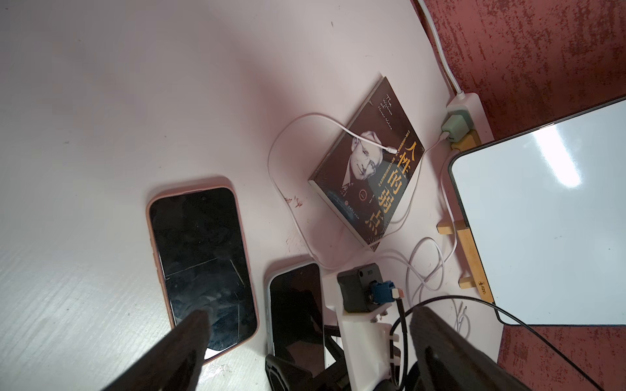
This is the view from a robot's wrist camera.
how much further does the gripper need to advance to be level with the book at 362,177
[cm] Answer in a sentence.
Only counting the approach direction, the book at 362,177 is forward of the fingertip plane by 22.3 centimeters.
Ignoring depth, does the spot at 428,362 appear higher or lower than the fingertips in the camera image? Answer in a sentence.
In the camera image, the spot at 428,362 appears lower than the fingertips.
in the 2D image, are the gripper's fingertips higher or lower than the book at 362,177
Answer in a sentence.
In the 2D image, the gripper's fingertips appear lower than the book at 362,177.
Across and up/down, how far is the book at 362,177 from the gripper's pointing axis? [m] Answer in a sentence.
Aligning the claw with the book at 362,177 in the gripper frame takes 0.072 meters right and 0.031 meters down.
